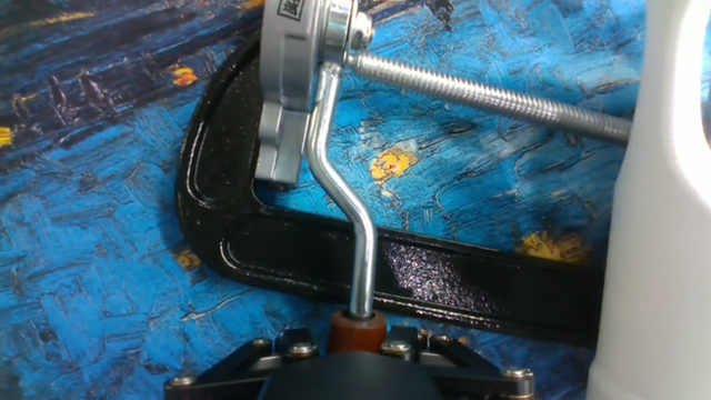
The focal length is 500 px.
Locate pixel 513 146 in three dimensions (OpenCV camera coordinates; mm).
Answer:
(89, -28, 290)

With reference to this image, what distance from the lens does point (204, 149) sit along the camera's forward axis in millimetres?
262

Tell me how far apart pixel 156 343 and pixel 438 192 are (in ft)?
0.567

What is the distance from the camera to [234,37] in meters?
0.279

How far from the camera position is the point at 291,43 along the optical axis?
0.666ft

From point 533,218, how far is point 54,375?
0.271m

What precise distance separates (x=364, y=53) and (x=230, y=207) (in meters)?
0.106

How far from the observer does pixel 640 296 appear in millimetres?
214

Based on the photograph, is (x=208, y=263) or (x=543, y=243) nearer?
(x=208, y=263)

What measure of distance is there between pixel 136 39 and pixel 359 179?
14.4 cm

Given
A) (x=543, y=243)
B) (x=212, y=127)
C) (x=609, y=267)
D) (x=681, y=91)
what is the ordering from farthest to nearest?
(x=543, y=243) → (x=212, y=127) → (x=609, y=267) → (x=681, y=91)

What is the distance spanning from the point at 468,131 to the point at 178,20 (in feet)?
0.567

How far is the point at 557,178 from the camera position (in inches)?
11.44

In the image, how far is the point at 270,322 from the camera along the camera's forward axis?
27.2cm

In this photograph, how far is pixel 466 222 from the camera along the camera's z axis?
0.285 m

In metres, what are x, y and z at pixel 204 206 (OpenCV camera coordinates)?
(-0.079, 0.006, 0.259)

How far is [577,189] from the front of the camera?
0.953ft

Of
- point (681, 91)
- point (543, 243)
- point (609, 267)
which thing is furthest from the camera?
point (543, 243)

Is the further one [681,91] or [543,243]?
[543,243]

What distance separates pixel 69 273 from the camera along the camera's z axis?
10.44 inches

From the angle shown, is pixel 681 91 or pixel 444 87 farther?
pixel 444 87

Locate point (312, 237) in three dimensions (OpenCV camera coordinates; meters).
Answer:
(-0.024, 0.022, 0.263)

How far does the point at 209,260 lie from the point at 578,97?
22.4cm
